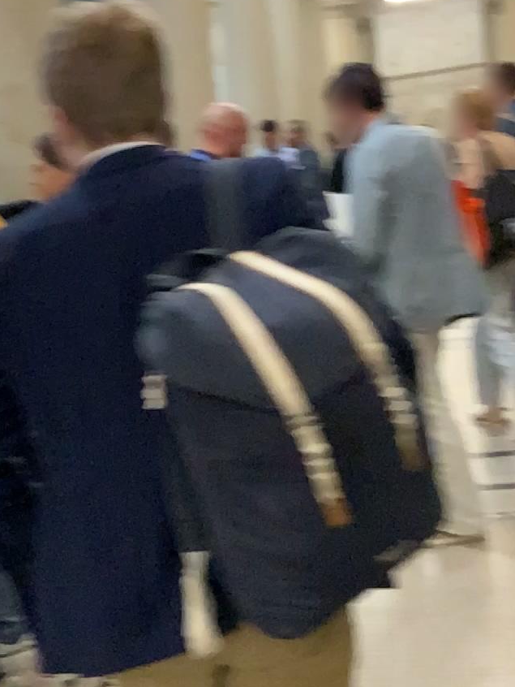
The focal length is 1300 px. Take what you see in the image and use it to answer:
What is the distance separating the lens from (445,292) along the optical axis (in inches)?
187

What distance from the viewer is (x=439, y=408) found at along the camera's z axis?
4.95m

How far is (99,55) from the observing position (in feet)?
6.06

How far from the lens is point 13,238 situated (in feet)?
5.89

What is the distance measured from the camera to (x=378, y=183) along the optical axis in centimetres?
461

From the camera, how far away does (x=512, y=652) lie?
3768 mm

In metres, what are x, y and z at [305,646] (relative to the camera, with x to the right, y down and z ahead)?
(0.07, 0.42, 1.79)

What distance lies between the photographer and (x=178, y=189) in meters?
1.80

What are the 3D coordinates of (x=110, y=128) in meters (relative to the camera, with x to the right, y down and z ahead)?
(-0.21, -0.30, 1.86)

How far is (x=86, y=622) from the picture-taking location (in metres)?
1.74

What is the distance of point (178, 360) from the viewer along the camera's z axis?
1.52 metres

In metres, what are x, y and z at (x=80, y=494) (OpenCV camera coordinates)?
(-0.24, 0.20, 1.76)
